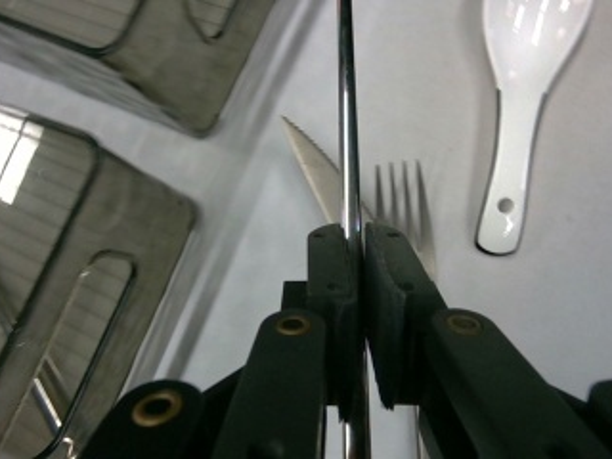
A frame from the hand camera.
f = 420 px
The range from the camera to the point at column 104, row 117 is 230 mm.
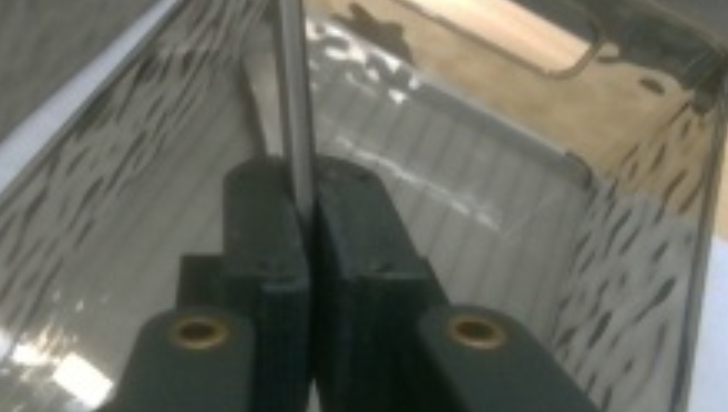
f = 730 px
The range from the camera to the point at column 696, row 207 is 219 mm.
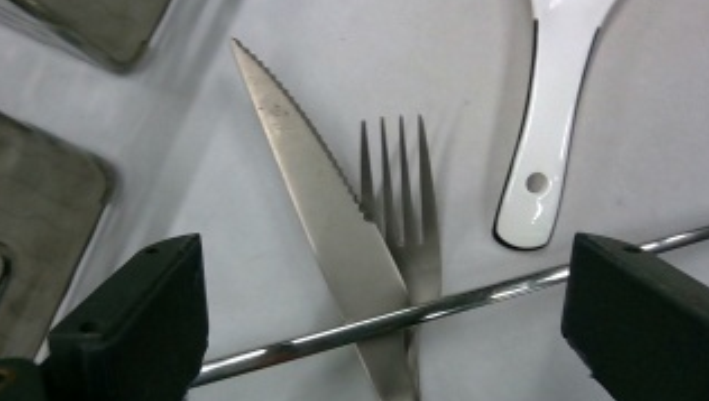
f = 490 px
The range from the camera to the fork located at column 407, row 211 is 158 mm.
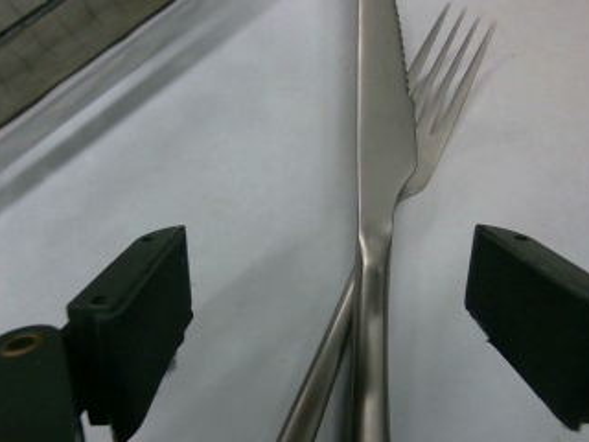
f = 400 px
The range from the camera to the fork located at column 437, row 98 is 150 mm.
